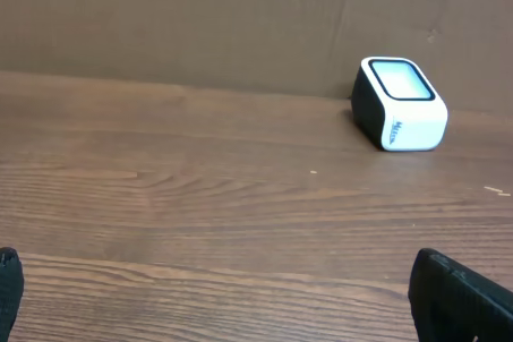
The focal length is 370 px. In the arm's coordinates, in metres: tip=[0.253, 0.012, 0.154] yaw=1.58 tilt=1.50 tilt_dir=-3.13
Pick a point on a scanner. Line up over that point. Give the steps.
Scanner: pixel (400, 104)
Going straight down, the gripper lands: below the picture
Gap right in the picture ≈ 0.248 m
Gap up in the picture ≈ 0.361 m
Picture right, in the arm's axes = (cos(yaw), sin(yaw)) = (cos(1.58), sin(1.58)) = (-0.009, 1.000)
Picture up, in the arm's axes = (-sin(yaw), cos(yaw)) = (-1.000, -0.009)
Move = gap right × picture right + gap up × picture up = 0.248 × (-0.009, 1.000) + 0.361 × (-1.000, -0.009) = (-0.363, 0.245) m
New position = tip + move = (0.253, 0.012) + (-0.363, 0.245) = (-0.110, 0.257) m
Length of the move = √((-0.363)² + 0.245²) = 0.438 m
Lined up to begin with (within 0.02 m)? 0.438 ≥ 0.02, so no
